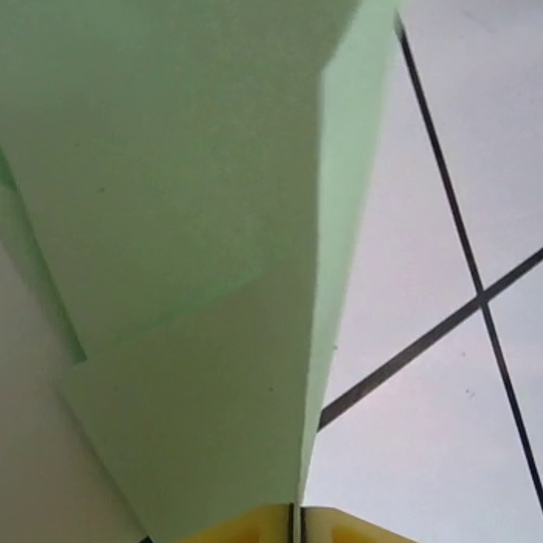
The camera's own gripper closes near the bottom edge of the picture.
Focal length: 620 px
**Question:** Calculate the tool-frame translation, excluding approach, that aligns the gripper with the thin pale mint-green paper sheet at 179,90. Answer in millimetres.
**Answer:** It's 21 mm to the left and 59 mm up in the gripper's frame.

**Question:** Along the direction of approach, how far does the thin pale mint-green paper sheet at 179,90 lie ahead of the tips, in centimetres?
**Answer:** Approx. 4.7 cm.

